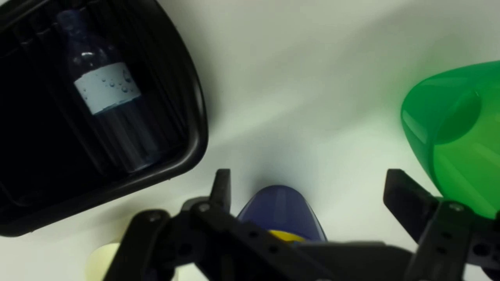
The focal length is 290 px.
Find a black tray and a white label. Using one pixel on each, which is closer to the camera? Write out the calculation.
Black tray: pixel (61, 178), depth ~ 26.3 cm
White label: pixel (106, 86), depth ~ 19.1 cm
Comparison: 19.1 < 26.3
Answer: white label
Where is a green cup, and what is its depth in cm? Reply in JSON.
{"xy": [459, 174], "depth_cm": 17.5}
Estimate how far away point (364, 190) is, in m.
0.234
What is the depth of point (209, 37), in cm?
20.5
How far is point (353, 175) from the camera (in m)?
0.231
